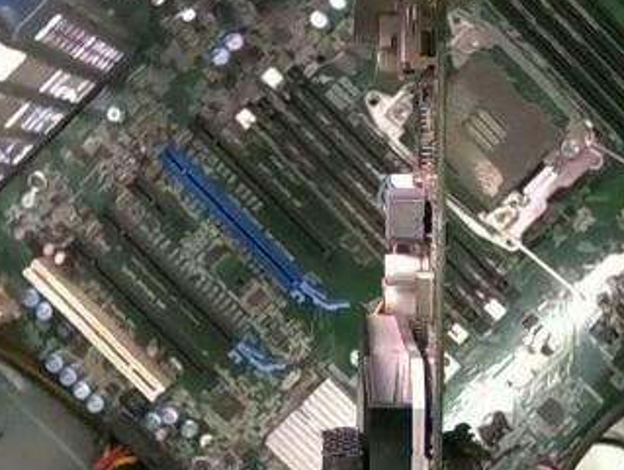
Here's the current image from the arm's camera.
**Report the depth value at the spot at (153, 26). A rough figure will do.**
37 centimetres

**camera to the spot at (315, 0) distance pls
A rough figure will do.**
37 centimetres

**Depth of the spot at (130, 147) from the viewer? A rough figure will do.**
38 centimetres

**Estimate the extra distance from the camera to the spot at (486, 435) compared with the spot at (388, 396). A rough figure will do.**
23 centimetres

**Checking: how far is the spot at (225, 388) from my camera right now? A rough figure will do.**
38 centimetres

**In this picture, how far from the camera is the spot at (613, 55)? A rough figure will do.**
36 centimetres

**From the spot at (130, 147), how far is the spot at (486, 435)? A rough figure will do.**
22 centimetres

